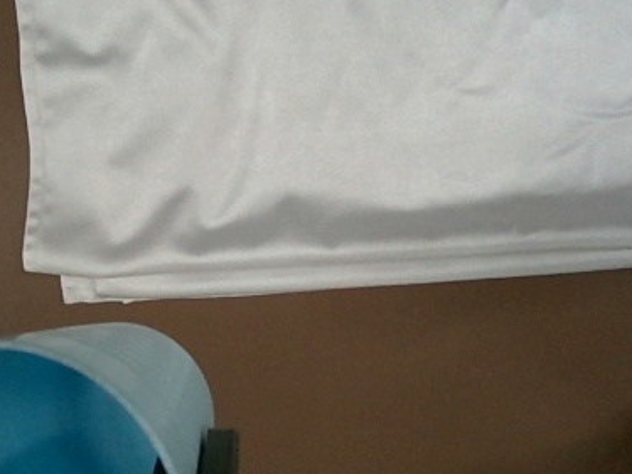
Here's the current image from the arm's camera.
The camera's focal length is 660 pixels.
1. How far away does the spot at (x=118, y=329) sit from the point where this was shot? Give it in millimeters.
191 millimetres.
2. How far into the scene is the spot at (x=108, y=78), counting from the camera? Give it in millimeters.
447 millimetres.
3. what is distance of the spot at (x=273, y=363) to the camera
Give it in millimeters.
473 millimetres.
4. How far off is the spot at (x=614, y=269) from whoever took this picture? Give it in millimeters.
465 millimetres.
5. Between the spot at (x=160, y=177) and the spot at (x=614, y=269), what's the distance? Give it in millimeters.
316 millimetres.
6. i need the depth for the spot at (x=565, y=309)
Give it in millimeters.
471 millimetres.
